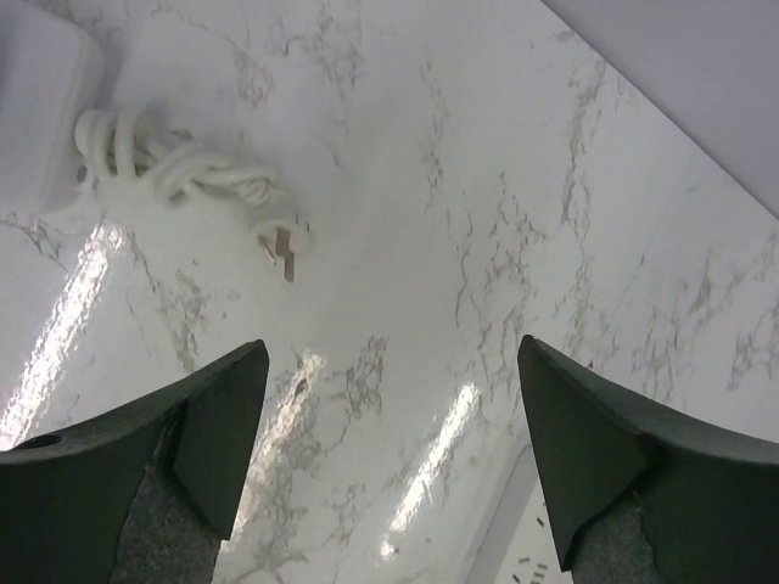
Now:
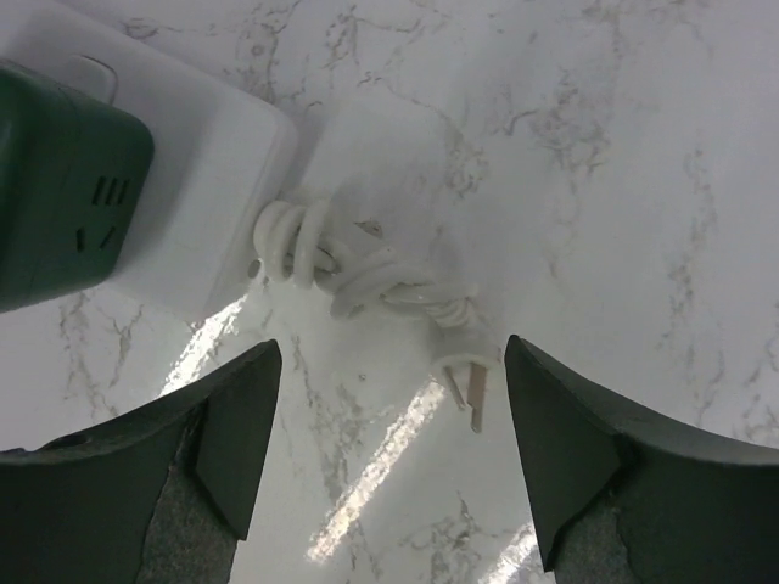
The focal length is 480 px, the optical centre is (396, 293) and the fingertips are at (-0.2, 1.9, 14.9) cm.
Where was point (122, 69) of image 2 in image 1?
out of view
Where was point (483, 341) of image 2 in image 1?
[283, 209]
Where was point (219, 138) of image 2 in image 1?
[25, 50]
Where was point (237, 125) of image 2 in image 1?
[42, 40]
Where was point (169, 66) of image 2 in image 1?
out of view
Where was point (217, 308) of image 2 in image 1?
[51, 207]
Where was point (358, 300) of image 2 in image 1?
[176, 185]
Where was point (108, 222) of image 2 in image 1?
out of view
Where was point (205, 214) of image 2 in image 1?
[23, 118]
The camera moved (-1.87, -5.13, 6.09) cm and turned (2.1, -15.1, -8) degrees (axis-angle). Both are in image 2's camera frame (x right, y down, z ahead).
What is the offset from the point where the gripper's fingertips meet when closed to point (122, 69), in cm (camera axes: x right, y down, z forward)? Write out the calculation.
Same point in image 1: out of view, so can't triangulate
Estimated depth ~ 15.2 cm
Right of the camera ~ -8.8 cm
Down from the camera ~ -7.2 cm
From the fingertips = (right, down, depth) - fingertips = (-8.8, -7.2, 15.2) - (-0.2, 1.9, 14.9) = (-8.6, -9.1, 0.3) cm
Would the fingertips close on that exact spot? no
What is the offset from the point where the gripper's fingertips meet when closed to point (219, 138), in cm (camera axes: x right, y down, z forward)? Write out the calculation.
Same point in image 1: (25, 50)
Lens distortion: small
Corrected for the turn = (25, 50) rotated by (-2.1, 15.1, 8) degrees = (229, 69)
Parallax in y = 69 - 138 = -69 px
Pixels from centre = 69 - 293 = -224 px
Depth = (focal length * move down - pixels from centre * move ahead) / parallax = (480 * (-5.13) - (-224) * 6.09) / (-69) = (-2462.4 - (-1364.16)) / (-69) = -1098.24 / (-69) = 15.9 cm
Right of the camera = (x - centre x) * depth / focal length = (219 - 396) * 15.9 / 480 = -5.9 cm
Down from the camera = (y - centre y) * depth / focal length = (138 - 293) * 15.9 / 480 = -5.1 cm
From the fingertips = (right, down, depth) - fingertips = (-5.9, -5.1, 15.9) - (-0.2, 1.9, 14.9) = (-5.7, -7.0, 1.0) cm
Would the fingertips close on that exact spot? no
